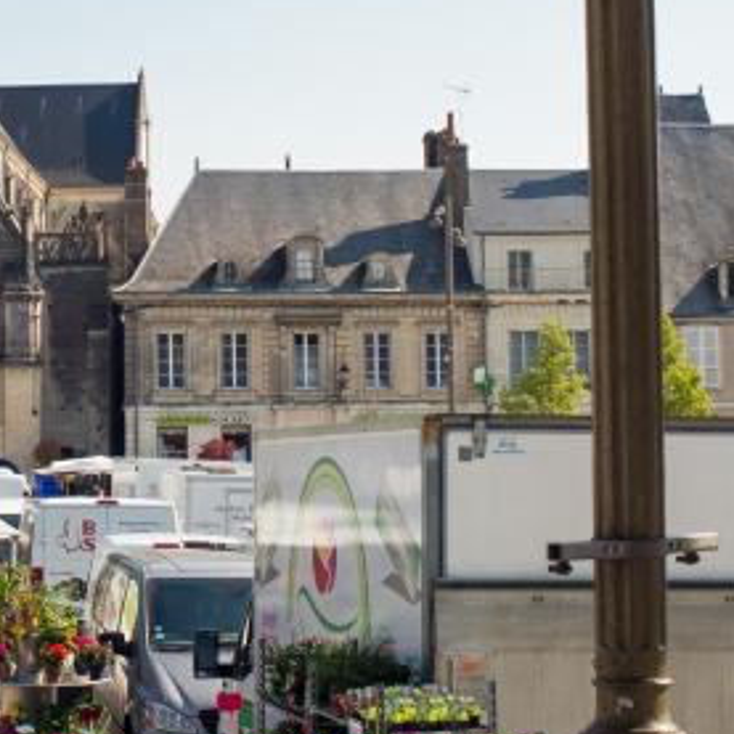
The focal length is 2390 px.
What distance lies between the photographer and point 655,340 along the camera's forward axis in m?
5.36

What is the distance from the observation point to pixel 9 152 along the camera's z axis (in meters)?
65.7

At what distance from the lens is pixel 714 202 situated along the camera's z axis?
58.7m

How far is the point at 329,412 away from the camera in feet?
189

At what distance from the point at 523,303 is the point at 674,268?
3720 millimetres

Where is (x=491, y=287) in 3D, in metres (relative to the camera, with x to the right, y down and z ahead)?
(2.99, -1.92, 57.78)

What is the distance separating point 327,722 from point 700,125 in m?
49.4

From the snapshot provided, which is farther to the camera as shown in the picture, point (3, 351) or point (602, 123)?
point (3, 351)

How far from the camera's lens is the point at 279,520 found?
49.2 ft

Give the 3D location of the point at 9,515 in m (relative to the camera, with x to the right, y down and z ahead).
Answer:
(-5.31, 2.21, 35.46)

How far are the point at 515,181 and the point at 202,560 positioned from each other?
41.8m

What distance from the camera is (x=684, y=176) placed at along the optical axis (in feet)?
194

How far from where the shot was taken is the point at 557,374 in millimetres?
53409

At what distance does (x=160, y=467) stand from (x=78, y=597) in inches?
476

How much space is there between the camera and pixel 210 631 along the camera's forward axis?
16.4 meters

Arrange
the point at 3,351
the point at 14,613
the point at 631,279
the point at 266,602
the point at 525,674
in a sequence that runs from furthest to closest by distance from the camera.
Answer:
the point at 3,351
the point at 14,613
the point at 266,602
the point at 525,674
the point at 631,279

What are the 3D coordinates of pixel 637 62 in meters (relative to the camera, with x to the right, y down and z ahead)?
(0.60, -0.68, 5.35)

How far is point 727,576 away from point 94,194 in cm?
6230

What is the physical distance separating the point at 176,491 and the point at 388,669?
2121 cm

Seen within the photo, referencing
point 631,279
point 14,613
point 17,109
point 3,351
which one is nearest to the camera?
point 631,279

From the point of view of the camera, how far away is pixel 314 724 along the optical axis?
12.9 metres

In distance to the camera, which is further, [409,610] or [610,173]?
[409,610]
